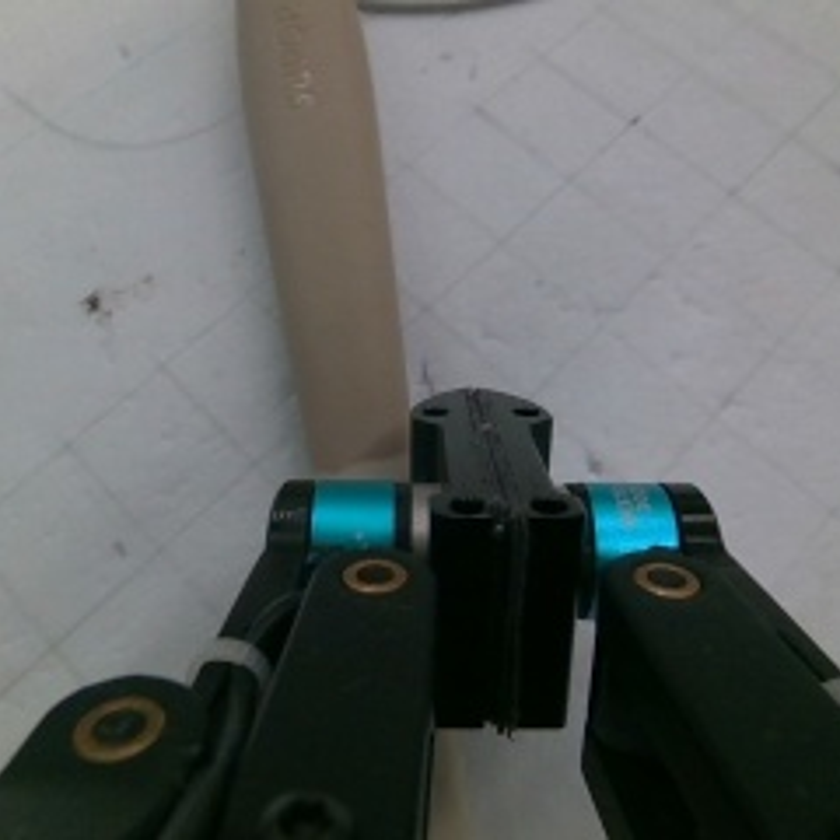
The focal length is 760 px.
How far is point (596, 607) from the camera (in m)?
0.070
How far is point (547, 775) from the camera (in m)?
0.105
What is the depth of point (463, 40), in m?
0.157
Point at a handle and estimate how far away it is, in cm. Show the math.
Pixel: (302, 57)
Edge pixels: (272, 243), (387, 229)
Size in pixels = √((387 - 272)² + (243 - 229)²) = 116 px
True size ≈ 1.8 cm
Distance from the camera = focal length · true size / size in pixels = 760 · 1.8 / 116 = 11.8 cm
